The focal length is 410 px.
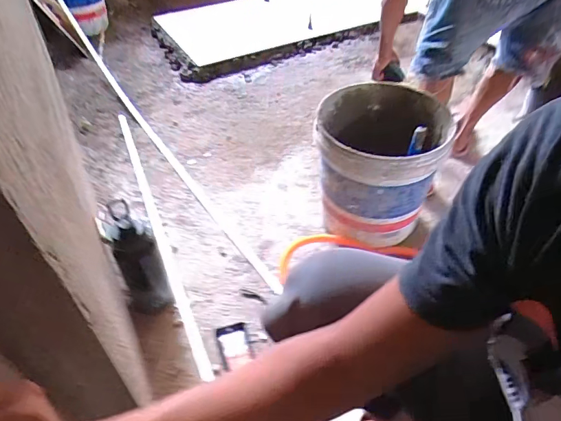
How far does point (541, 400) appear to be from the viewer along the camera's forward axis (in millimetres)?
287

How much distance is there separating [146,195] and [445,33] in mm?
869

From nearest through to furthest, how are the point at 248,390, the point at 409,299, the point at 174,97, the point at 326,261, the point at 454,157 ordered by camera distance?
the point at 409,299
the point at 248,390
the point at 326,261
the point at 454,157
the point at 174,97

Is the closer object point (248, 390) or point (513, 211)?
point (513, 211)

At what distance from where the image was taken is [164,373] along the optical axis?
0.83 m

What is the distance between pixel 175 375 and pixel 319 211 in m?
0.56

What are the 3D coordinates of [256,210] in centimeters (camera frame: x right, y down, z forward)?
(-6.8, 0.1, 115.9)

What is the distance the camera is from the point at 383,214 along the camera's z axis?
94.2cm

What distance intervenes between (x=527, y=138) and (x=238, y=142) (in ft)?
3.81

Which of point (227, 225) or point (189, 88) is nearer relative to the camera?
point (227, 225)

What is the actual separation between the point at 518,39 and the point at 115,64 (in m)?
1.56

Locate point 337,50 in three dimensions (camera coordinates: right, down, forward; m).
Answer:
(0.230, -0.649, 1.679)

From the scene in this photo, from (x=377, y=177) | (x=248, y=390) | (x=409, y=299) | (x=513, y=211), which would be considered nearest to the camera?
(x=513, y=211)

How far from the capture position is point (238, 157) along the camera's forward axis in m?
1.33

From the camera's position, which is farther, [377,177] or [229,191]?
[229,191]

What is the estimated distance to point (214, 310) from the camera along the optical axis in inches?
37.01

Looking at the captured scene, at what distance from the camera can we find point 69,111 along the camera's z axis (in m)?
1.50

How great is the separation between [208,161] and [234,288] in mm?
497

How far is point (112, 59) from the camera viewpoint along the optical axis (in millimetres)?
1849

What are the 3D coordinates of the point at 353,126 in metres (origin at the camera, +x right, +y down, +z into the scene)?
(0.179, -0.205, 1.013)

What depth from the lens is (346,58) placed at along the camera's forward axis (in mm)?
1626

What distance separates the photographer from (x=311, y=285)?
45.4 centimetres

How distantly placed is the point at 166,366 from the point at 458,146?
0.97 meters
